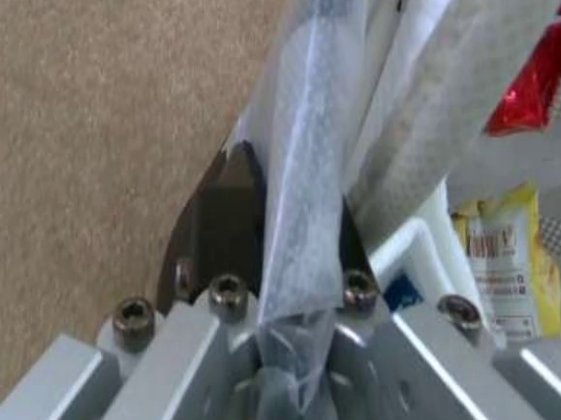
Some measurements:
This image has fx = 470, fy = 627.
Work out how far pixel x=225, y=8 is from the camera's viewpoint. Reply in plain English.
=> Somewhere near 43.8 centimetres.
What's the camera's distance to pixel x=149, y=232? Reply in plain English.
=> Around 35.2 centimetres.
Depth reading at pixel x=259, y=48? Reply in plain English.
=> 43.9 centimetres.
Compare pixel x=411, y=340 with pixel x=65, y=225: which one is closer to the camera? Reply in plain English.
=> Pixel x=411, y=340 is in front.
